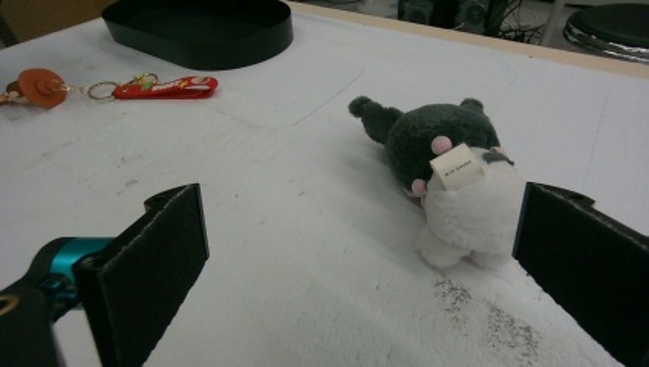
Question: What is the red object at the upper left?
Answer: A keychain strap

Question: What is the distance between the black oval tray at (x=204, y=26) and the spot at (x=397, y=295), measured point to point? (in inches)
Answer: 17.8

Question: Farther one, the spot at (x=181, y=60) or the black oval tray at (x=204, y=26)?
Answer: black oval tray at (x=204, y=26)

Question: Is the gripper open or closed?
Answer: The gripper is open, with a wide gap between its jaws.

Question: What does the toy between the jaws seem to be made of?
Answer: It seems to be made of soft, fuzzy plush fabric.

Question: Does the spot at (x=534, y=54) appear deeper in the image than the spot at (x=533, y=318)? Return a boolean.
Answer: true

